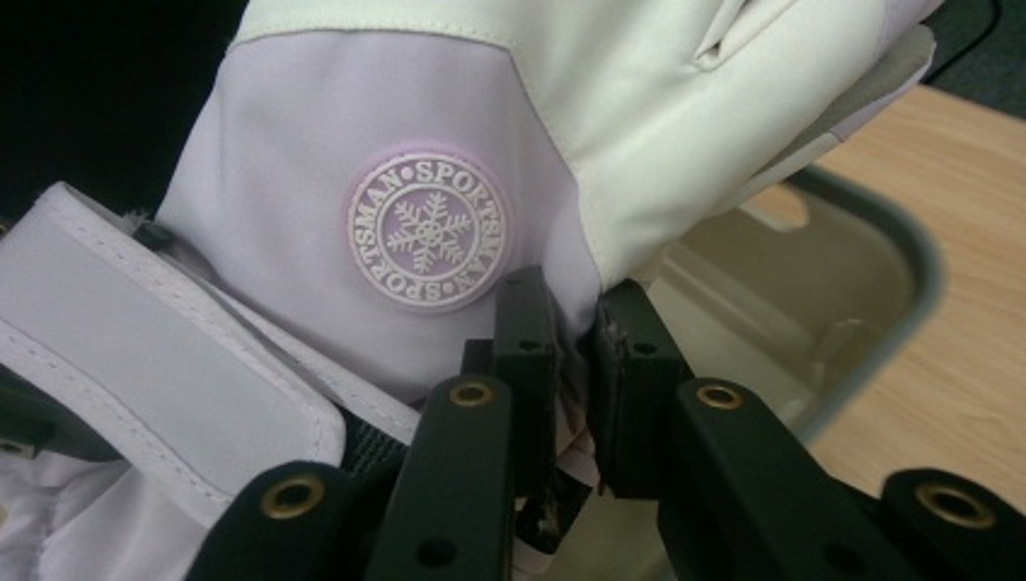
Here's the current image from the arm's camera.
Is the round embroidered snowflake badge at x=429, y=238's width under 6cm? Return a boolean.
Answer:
true
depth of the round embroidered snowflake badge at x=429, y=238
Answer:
9.4cm
